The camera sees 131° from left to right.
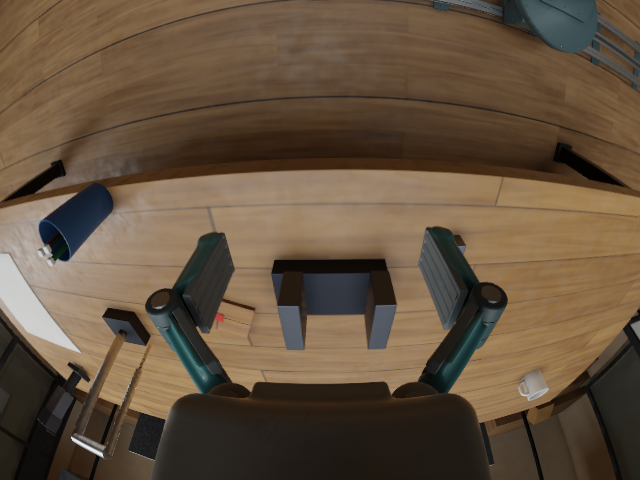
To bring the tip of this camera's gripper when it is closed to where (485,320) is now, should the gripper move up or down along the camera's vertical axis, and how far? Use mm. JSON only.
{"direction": "down", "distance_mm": 25}

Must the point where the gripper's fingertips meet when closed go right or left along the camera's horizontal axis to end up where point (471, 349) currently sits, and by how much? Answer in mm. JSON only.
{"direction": "right", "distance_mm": 48}

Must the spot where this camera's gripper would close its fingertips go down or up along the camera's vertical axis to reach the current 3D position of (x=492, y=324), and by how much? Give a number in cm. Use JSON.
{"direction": "down", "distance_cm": 2.7}

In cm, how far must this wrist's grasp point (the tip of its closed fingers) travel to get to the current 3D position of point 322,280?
29.5

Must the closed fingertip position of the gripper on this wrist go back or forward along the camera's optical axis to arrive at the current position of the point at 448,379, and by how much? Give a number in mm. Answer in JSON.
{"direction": "back", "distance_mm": 66}

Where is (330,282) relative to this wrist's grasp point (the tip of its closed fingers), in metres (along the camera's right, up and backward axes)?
(0.014, -0.061, -0.291)

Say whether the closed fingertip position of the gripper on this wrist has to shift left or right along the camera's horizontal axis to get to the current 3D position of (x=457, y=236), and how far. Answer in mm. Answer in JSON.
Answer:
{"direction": "right", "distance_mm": 216}

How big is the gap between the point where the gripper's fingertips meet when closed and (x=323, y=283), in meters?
0.299

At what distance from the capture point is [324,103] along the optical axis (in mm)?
967

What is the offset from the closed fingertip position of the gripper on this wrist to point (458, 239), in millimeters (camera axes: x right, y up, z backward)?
(214, 5, -264)

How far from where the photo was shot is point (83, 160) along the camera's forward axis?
3.506 feet

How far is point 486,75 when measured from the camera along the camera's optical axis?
33.30 inches

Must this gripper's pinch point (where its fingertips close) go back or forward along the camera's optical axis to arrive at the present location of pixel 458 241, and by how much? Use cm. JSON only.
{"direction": "forward", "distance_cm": 26.0}

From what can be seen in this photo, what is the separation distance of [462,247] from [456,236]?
2.5cm

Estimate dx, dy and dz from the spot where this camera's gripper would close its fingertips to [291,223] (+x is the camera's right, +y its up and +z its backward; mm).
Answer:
(-44, 28, -272)

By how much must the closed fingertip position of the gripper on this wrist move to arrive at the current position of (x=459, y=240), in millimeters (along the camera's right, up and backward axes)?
(215, 3, -262)

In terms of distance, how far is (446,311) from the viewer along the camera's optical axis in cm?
10.2

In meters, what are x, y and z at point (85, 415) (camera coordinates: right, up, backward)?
(-0.495, -0.370, -0.356)
